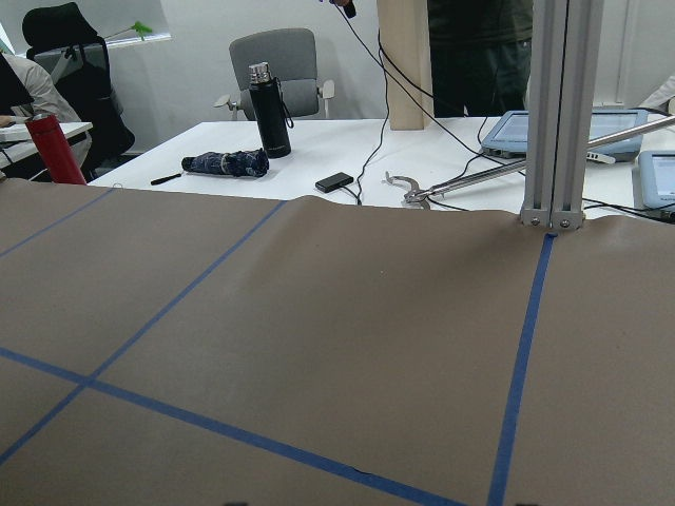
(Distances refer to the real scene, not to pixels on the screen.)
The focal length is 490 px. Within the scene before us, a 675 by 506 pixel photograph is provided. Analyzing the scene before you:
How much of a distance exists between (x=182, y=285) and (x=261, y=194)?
0.486m

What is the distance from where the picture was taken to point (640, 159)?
2.860ft

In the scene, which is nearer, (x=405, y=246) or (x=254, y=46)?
(x=405, y=246)

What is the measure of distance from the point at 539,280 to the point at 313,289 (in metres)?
0.248

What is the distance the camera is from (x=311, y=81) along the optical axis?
2.484 m

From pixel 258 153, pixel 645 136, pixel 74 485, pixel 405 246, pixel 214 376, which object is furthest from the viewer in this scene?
pixel 258 153

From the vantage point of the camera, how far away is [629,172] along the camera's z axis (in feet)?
2.922

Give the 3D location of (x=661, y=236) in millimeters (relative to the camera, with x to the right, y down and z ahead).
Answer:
(363, -16, 543)

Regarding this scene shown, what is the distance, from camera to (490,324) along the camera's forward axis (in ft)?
1.549

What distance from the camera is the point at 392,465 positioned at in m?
0.364

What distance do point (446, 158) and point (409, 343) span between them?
70.2 cm

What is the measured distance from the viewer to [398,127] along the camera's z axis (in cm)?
127.7

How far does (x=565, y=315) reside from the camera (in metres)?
0.465

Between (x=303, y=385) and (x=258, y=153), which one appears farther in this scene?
(x=258, y=153)

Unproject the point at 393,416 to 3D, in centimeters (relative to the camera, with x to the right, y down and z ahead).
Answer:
(4.6, 13.6, 40.0)

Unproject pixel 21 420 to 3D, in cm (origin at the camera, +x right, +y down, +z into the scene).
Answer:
(-30.4, 16.3, 46.6)

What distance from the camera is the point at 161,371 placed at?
1.617ft

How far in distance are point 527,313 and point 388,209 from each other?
0.282 meters

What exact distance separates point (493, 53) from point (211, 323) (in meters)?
1.205

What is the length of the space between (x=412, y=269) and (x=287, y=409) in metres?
0.229

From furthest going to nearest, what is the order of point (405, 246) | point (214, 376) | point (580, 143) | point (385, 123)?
point (385, 123)
point (405, 246)
point (580, 143)
point (214, 376)

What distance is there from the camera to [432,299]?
51.7cm

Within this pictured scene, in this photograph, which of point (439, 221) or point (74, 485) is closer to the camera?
point (74, 485)
